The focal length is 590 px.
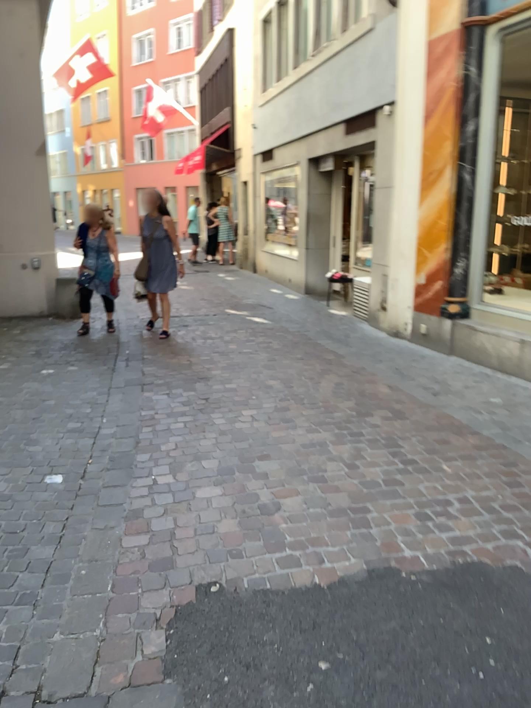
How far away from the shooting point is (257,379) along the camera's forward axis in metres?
4.98

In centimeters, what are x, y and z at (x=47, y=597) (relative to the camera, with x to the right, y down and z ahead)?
(-82, 91, 221)

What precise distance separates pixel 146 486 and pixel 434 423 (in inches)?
79.0

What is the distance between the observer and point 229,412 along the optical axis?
13.7ft

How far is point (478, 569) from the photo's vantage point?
233 cm

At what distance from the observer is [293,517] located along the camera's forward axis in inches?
107

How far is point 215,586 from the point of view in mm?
2238

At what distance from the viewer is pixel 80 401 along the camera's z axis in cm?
445

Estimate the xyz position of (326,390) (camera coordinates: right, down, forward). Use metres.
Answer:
(0.47, 0.30, 4.68)

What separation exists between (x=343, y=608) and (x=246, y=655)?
0.40m

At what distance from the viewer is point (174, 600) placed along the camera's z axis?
7.09ft

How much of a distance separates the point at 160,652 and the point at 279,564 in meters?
0.62

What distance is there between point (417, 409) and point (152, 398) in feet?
6.49

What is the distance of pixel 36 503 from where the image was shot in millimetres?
2889

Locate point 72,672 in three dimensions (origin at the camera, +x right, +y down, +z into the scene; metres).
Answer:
(-0.60, 0.99, 1.84)

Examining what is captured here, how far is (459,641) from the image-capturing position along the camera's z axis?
1.93m

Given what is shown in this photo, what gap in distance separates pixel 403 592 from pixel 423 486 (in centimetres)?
93

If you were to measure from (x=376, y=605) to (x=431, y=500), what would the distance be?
0.91m
